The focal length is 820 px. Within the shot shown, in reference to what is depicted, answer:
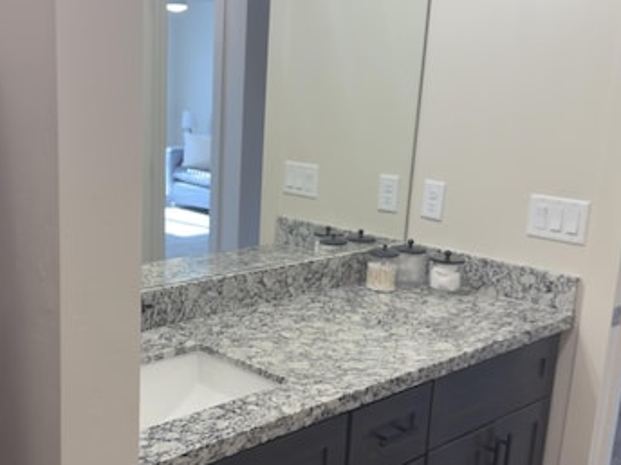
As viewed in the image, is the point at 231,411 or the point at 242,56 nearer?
the point at 231,411

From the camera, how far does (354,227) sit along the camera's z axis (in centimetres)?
260

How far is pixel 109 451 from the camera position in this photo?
3.72 feet

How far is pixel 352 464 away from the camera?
169 centimetres

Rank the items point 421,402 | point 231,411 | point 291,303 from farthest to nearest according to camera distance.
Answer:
point 291,303 → point 421,402 → point 231,411

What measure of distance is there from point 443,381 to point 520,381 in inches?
15.8

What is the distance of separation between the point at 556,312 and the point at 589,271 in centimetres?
14

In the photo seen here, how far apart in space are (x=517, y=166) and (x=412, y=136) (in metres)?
0.34

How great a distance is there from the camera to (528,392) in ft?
7.44

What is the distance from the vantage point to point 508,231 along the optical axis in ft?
7.98

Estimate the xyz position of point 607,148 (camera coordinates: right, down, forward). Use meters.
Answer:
(0.75, -0.21, 2.22)

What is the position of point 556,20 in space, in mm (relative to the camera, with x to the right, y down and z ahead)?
(638, -555, 2267)

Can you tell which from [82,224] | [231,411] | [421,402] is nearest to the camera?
[82,224]

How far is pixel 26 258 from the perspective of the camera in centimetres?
108

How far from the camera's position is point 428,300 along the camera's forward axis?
237cm

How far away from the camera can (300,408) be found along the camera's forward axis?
1516 mm

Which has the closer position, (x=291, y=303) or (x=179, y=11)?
(x=179, y=11)

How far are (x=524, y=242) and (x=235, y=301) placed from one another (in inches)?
33.6

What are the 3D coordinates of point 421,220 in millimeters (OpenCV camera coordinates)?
(338, -35, 2604)

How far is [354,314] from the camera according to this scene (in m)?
2.19

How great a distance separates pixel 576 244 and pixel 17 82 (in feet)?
5.51

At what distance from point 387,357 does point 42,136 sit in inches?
41.7
